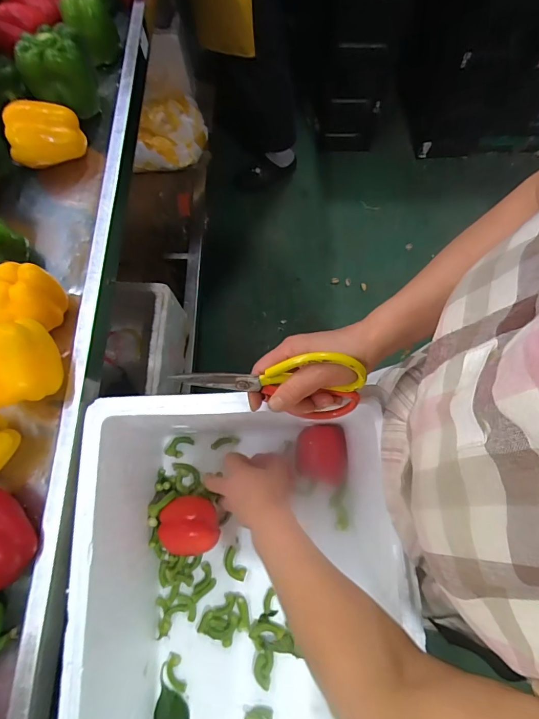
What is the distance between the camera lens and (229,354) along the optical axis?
47.09 inches

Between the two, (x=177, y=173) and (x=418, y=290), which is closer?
(x=418, y=290)

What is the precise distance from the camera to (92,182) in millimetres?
535

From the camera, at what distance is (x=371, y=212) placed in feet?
4.603

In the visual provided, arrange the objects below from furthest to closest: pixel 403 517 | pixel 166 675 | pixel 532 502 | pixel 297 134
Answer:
1. pixel 297 134
2. pixel 166 675
3. pixel 403 517
4. pixel 532 502

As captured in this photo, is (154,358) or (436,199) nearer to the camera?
(154,358)

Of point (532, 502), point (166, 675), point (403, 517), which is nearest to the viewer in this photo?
point (532, 502)

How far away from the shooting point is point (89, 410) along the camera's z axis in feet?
1.457

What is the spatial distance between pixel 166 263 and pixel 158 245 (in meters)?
0.053

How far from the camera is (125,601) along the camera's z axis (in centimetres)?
55.1

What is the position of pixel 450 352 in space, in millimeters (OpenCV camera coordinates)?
(116, -5, 241)

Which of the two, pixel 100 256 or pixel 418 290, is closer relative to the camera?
pixel 418 290

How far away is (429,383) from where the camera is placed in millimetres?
262

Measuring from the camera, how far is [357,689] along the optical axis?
10.06 inches

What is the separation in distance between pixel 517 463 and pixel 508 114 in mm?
1600

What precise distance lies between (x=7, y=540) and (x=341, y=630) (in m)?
0.324

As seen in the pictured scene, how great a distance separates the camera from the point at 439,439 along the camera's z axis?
216mm

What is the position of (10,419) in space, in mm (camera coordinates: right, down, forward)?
(-309, 71, 459)

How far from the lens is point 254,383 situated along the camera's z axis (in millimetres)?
388

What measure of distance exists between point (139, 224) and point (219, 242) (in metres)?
0.337

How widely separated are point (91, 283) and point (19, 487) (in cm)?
25.3

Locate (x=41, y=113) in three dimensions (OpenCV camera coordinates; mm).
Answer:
(-293, -317, 492)

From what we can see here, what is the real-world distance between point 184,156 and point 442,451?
45.04 inches
